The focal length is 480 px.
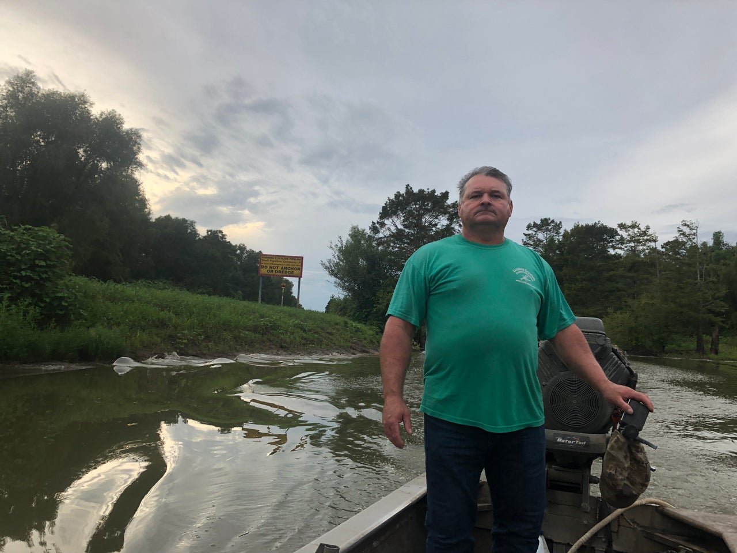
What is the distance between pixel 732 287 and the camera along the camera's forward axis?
45500mm

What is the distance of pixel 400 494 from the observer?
2.58 meters

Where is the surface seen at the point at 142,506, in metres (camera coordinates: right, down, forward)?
(-1.67, 1.69, 3.54)

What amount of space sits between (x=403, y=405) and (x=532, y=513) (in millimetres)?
669

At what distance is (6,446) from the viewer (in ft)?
15.4

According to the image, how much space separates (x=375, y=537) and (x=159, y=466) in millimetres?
3080

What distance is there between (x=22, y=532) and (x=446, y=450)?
9.60ft

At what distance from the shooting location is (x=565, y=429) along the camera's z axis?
287 centimetres

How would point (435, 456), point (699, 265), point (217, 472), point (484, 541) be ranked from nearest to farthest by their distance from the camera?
point (435, 456) < point (484, 541) < point (217, 472) < point (699, 265)

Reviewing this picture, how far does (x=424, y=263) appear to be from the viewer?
1984mm

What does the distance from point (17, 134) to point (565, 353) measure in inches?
1404

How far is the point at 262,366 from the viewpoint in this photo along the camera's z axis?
1301 cm

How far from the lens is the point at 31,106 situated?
2942 cm

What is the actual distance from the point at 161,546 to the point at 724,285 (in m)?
52.2

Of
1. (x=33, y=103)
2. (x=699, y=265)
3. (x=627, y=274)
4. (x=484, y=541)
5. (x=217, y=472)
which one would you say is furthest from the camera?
(x=627, y=274)

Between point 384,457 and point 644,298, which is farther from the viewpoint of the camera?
point 644,298

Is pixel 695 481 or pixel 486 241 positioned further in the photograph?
pixel 695 481

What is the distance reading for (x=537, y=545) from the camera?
1926mm

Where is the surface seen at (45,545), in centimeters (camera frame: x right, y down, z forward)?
(-194, 162, 288)

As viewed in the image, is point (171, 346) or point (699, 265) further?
point (699, 265)

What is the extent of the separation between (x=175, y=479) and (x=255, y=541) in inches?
49.6

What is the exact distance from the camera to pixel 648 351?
39.2m

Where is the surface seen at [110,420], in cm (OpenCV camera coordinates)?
(-316, 177, 587)
